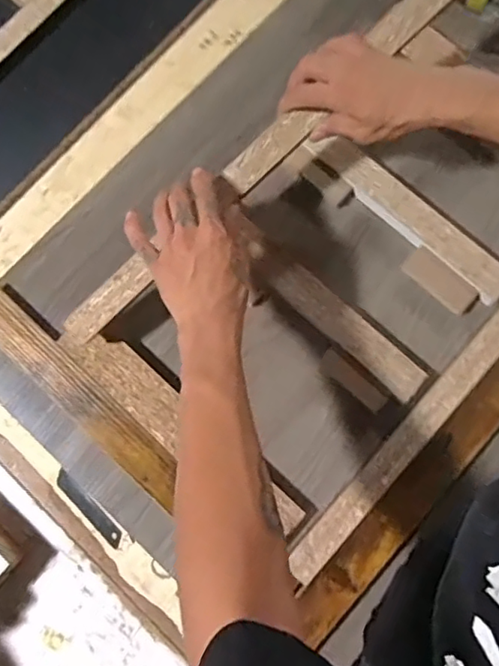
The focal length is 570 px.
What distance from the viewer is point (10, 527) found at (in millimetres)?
599

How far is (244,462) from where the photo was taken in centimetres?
40.6

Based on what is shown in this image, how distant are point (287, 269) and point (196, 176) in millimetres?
152

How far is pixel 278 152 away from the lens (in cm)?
55.6

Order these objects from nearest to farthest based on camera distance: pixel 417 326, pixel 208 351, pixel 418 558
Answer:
pixel 208 351
pixel 418 558
pixel 417 326

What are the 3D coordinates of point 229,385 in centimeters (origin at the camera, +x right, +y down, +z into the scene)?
(-1.6, 3.9, 43.8)

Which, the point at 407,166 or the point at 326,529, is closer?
the point at 326,529

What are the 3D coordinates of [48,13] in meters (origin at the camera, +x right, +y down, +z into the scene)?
(-0.243, -0.386, 0.667)

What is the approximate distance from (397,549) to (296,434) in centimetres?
15.0

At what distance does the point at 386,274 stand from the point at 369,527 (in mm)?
273

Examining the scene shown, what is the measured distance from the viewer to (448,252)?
636 millimetres

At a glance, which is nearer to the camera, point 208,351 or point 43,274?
point 208,351

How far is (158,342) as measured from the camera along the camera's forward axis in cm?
63.0

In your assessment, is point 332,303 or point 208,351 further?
point 332,303

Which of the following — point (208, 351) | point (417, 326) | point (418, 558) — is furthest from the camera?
point (417, 326)

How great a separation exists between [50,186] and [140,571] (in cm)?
44.7

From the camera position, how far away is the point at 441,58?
675mm

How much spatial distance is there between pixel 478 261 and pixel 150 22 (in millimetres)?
519

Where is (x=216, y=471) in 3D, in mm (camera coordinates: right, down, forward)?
(-23, 94, 396)

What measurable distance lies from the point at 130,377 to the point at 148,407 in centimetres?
3.7

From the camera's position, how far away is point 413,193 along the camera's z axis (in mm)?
648

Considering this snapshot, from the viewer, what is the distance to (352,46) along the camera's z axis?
53.7 cm

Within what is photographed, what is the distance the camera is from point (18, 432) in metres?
0.627
